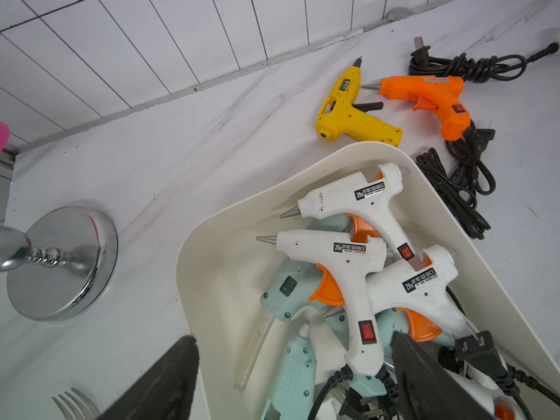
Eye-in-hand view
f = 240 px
[INFO] the glue gun seen at column 347, row 120 lateral offset from the jaws (meters; positive means right): 0.079
[INFO] Image vertical correction to aim the fingers at the glue gun seen at column 347, row 120: up
[INFO] left or right from the jaws to the storage box seen at column 226, row 266: left
[INFO] the glue gun seen at column 347, row 120 approach depth from the fingertips (meters): 0.257
[INFO] camera range to the storage box seen at column 226, row 266 (meters): 0.294
